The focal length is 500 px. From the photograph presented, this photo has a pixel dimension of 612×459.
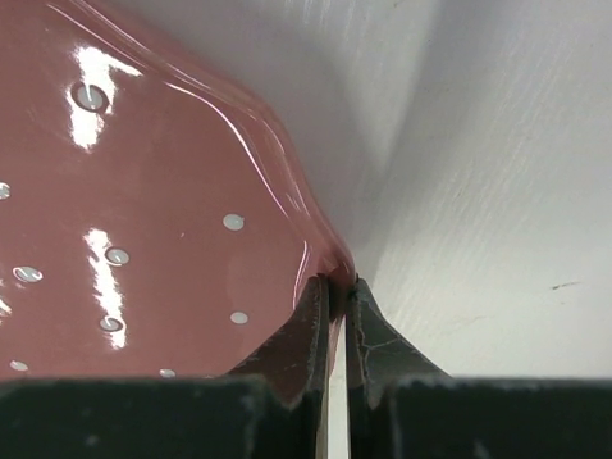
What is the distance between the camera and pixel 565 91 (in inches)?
4.87

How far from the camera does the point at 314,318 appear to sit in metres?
0.108

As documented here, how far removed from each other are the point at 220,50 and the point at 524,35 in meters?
0.073

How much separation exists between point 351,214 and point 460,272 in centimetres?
4.5

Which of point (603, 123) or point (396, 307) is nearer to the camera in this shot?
point (603, 123)

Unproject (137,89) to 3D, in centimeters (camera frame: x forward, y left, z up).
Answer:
(12.6, 4.1, 3.5)

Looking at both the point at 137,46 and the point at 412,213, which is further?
the point at 412,213

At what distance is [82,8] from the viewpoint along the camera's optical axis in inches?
4.57

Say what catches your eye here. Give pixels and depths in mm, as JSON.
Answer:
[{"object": "plate", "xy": [104, 200], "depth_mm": 147}]

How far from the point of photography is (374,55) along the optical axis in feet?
0.396

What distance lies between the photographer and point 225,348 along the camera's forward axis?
18.3 centimetres

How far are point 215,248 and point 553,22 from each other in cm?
11.0

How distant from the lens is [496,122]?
130 mm

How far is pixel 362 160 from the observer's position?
140mm

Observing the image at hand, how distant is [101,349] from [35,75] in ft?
0.337

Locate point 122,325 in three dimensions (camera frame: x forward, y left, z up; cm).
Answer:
(17.9, 6.4, -3.3)

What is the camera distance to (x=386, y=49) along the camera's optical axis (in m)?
0.119
